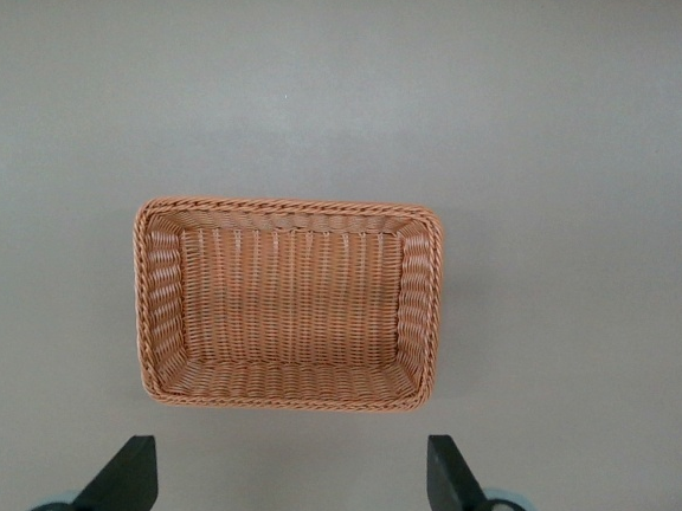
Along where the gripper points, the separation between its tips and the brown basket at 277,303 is 16 in.
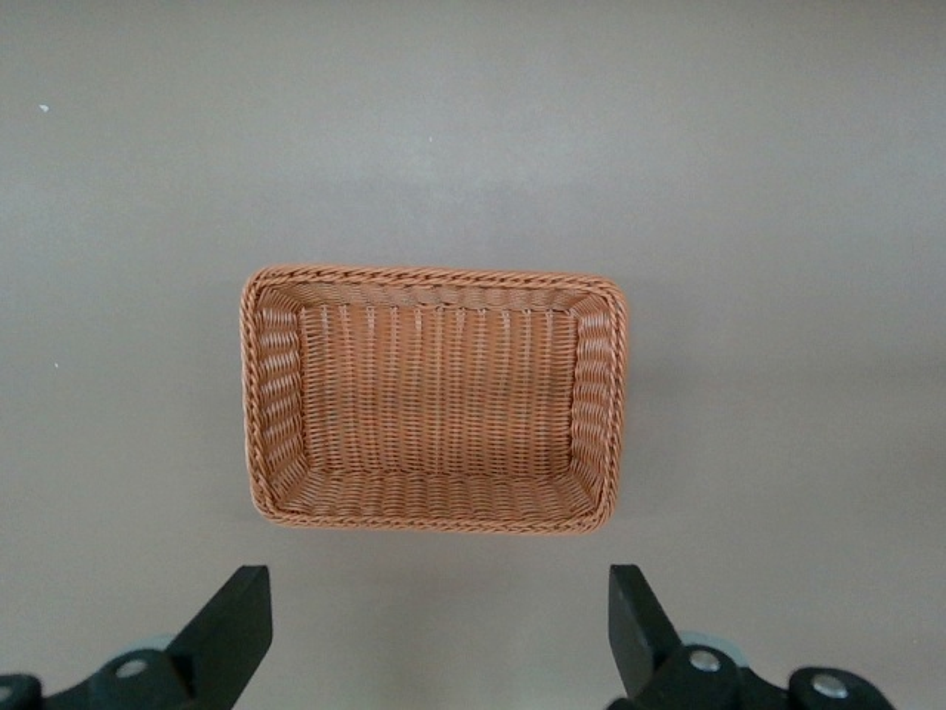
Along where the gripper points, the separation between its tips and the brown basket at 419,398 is 16 in.
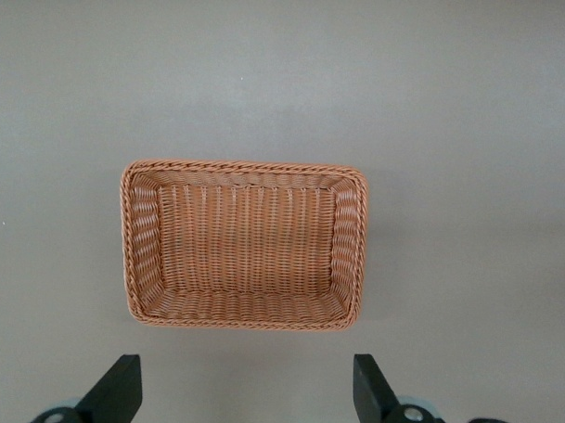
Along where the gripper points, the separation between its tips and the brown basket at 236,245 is 16 in.
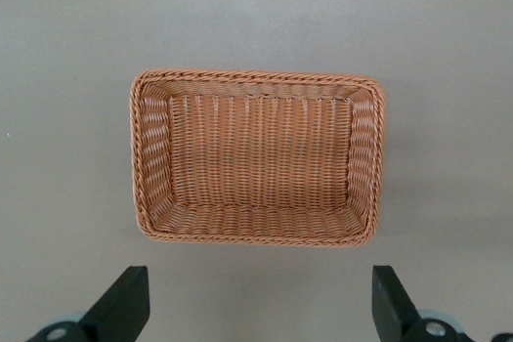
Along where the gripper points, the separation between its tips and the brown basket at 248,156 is 16 in.
